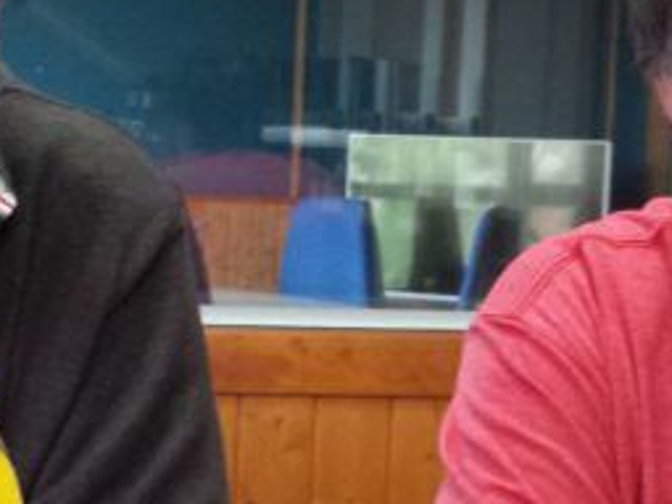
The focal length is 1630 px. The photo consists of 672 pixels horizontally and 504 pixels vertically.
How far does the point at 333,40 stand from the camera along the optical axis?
387 centimetres

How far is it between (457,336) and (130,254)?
4.96ft

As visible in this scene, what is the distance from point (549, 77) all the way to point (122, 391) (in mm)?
2798

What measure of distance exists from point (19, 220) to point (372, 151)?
2.27 meters

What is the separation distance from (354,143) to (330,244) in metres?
0.35

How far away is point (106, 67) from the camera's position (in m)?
3.54

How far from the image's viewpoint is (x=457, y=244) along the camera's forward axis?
11.1 feet

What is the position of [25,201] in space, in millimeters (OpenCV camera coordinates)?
(-263, -42, 1374)

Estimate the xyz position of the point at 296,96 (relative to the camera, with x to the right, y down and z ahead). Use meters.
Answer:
(-0.09, -0.36, 3.74)

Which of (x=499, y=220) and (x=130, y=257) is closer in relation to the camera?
(x=130, y=257)

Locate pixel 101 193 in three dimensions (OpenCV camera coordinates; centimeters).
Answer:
(-20, -5, 140)

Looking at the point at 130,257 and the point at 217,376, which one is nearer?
the point at 130,257

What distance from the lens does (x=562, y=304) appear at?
142cm

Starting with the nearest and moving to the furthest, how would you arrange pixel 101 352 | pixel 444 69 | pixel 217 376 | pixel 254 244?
pixel 101 352 < pixel 217 376 < pixel 254 244 < pixel 444 69

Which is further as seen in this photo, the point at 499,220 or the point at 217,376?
the point at 499,220

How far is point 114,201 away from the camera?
1399mm

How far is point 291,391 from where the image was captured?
276 centimetres

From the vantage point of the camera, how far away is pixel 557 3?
14.5 ft

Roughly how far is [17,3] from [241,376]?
1.17 metres

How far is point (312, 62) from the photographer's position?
3.81 metres

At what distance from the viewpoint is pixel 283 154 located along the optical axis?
3648 millimetres

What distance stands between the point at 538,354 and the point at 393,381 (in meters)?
1.40

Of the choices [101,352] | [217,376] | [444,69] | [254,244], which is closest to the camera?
[101,352]
